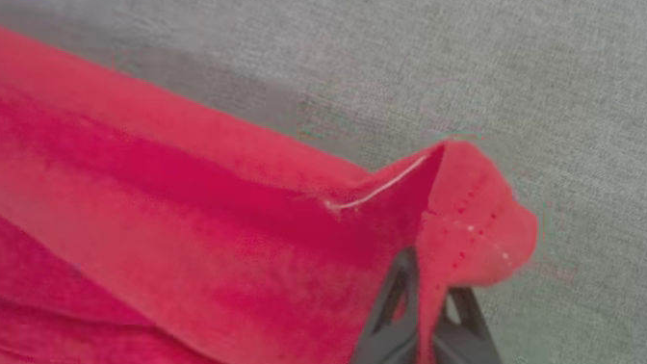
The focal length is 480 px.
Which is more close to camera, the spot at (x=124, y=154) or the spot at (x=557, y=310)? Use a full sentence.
Looking at the spot at (x=124, y=154) and the spot at (x=557, y=310), what sits nearer the lens is the spot at (x=557, y=310).

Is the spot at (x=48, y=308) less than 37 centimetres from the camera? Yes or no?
yes

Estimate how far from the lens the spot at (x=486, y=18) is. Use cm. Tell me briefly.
The spot at (x=486, y=18) sits 18.6 centimetres from the camera.

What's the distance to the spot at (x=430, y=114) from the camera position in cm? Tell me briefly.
The depth at the spot at (x=430, y=114) is 17.8 centimetres.

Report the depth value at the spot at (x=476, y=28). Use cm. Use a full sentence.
From the lens, the spot at (x=476, y=28) is about 18.5 centimetres away.

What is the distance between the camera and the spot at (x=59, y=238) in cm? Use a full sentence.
The distance from the camera to the spot at (x=59, y=238) is 18.5 centimetres.

